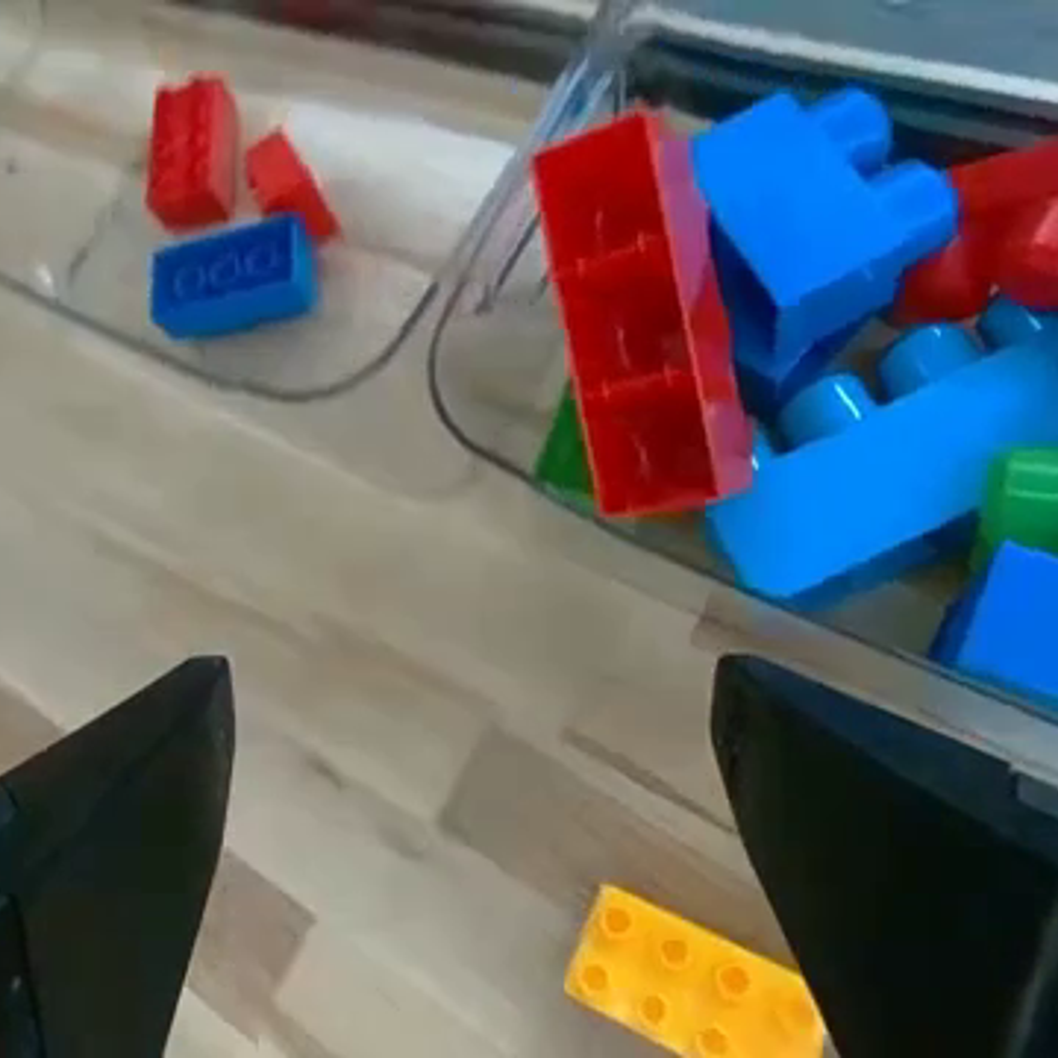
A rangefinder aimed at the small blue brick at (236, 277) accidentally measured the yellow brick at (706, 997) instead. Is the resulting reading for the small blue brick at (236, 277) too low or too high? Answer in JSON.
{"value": "too low"}
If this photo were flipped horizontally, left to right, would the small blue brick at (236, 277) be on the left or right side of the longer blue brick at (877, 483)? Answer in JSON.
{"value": "right"}
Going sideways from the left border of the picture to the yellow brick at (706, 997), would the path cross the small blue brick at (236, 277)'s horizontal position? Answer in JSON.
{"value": "yes"}
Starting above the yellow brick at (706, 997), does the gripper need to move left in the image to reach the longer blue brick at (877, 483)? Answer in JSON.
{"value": "no"}
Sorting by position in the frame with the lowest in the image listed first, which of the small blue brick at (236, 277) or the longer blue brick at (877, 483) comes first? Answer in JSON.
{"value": "the longer blue brick"}
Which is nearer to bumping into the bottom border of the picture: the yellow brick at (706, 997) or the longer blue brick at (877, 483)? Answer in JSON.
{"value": "the yellow brick"}
